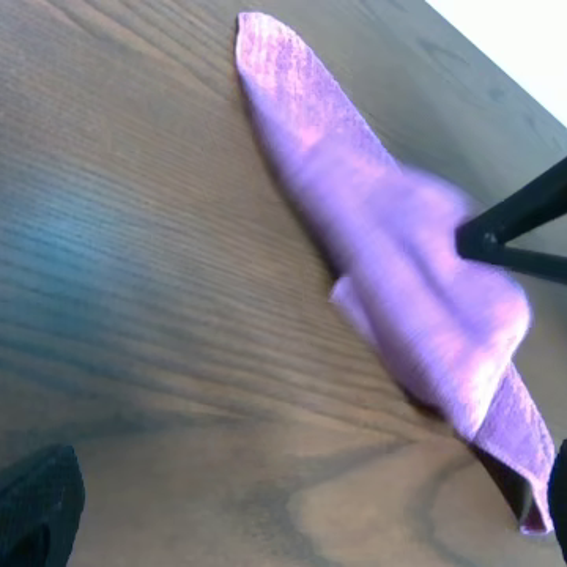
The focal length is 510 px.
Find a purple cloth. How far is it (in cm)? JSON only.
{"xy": [433, 306], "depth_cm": 26.6}
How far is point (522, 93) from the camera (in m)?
0.719
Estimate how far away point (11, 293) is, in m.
0.182
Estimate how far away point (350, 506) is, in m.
0.240
